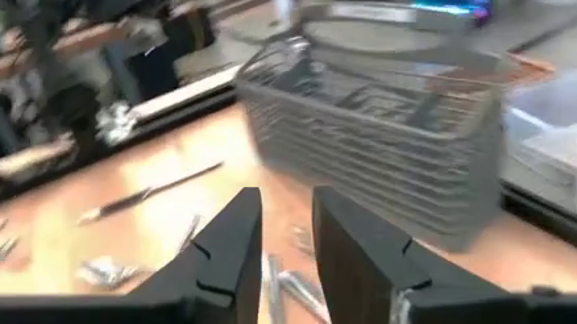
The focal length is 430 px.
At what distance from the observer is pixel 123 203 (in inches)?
23.56

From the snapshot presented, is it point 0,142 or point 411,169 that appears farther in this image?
point 0,142

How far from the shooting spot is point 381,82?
0.48 m

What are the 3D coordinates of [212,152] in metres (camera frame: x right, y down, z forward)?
(-0.122, -0.016, 0.675)

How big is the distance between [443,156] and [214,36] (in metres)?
3.87

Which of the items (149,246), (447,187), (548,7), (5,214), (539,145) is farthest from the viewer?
(548,7)

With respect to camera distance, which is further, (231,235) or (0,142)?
(0,142)

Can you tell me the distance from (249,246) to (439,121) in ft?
1.28

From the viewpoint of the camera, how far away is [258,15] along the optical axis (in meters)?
4.49

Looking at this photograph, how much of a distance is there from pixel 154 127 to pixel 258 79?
0.30 m

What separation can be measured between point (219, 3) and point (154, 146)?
4578mm

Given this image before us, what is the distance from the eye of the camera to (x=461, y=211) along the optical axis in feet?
1.29

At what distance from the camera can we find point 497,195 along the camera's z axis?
431mm

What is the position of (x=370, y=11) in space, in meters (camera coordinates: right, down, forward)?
(0.084, -0.157, 0.445)

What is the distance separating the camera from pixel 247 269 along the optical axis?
0.238 ft

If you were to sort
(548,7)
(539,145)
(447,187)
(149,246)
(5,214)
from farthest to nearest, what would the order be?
(548,7)
(539,145)
(5,214)
(149,246)
(447,187)

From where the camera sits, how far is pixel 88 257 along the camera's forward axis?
512 mm

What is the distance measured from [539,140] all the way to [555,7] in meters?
2.01

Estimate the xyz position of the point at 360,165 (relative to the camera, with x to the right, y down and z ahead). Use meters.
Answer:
(0.072, 0.003, 0.448)

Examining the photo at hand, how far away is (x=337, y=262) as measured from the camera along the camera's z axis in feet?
0.29

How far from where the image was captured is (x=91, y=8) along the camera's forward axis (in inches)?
15.06

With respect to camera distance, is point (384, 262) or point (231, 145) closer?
point (384, 262)

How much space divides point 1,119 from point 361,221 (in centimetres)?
214.7
